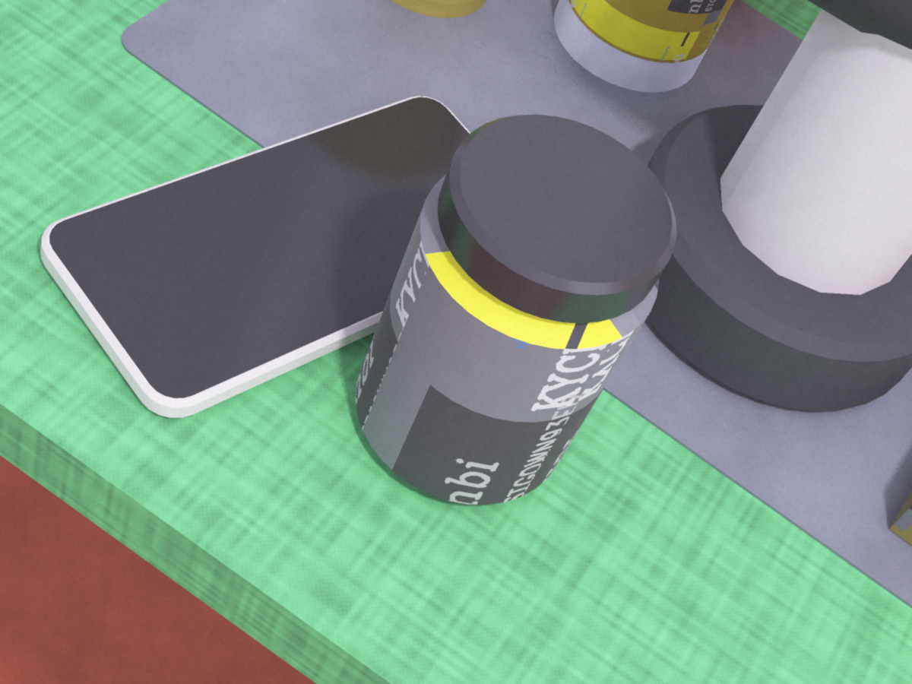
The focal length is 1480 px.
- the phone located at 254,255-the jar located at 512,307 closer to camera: The jar
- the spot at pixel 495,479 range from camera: 403mm
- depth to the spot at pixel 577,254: 349mm
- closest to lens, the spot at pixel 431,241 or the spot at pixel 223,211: The spot at pixel 431,241
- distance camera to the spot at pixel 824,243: 444mm
